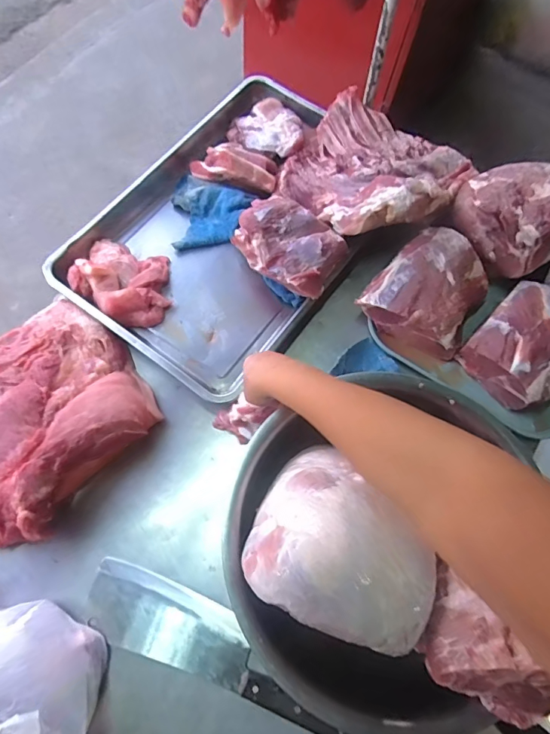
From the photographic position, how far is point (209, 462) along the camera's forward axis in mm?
652

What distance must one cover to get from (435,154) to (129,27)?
209.0 centimetres

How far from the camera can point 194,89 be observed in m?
1.93

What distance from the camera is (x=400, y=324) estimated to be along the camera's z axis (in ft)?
2.20

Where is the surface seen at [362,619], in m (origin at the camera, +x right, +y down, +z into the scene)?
(0.080, 0.231, 0.401)

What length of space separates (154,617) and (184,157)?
769 mm

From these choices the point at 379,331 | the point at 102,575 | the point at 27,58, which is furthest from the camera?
the point at 27,58

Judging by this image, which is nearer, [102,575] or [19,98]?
[102,575]

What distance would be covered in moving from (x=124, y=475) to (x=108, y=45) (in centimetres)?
221.5

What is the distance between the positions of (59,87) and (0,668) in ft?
7.13

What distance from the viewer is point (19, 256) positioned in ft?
5.48

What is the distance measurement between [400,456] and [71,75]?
2.27 m

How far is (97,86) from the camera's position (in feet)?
6.27

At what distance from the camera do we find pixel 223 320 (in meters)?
0.73

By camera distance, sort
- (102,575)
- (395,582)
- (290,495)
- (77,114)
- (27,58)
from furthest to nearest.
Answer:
1. (27,58)
2. (77,114)
3. (102,575)
4. (290,495)
5. (395,582)

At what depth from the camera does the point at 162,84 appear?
1.94 metres

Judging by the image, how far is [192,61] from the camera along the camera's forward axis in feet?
6.47

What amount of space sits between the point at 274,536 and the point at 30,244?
1.72m

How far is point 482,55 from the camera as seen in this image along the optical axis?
67.68 inches

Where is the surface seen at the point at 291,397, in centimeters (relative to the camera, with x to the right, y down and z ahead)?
(1.7, 3.3, 46.7)

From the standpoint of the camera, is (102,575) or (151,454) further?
(151,454)

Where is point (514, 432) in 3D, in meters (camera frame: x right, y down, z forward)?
(0.357, 0.097, 0.649)
